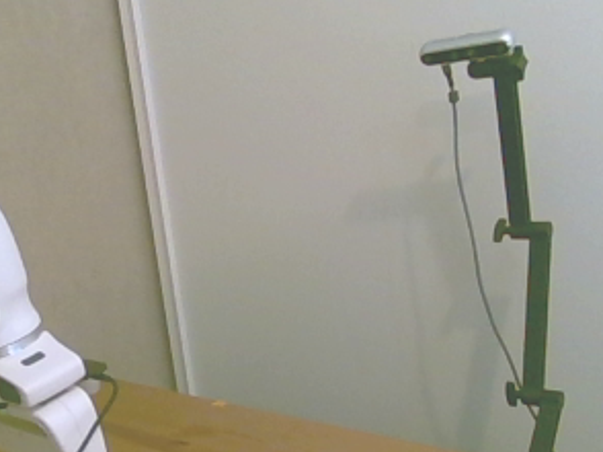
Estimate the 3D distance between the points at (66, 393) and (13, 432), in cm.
9.1
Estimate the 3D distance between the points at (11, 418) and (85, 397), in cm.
9.3
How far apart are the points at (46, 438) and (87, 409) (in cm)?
4.6
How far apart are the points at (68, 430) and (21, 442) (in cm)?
8.6
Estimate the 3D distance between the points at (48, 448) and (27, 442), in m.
0.035
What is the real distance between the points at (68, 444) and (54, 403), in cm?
3.7
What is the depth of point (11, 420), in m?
0.750
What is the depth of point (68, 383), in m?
0.692
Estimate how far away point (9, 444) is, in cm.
76.8
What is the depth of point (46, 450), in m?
0.716
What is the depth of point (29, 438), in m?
0.730
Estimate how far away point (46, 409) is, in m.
0.680
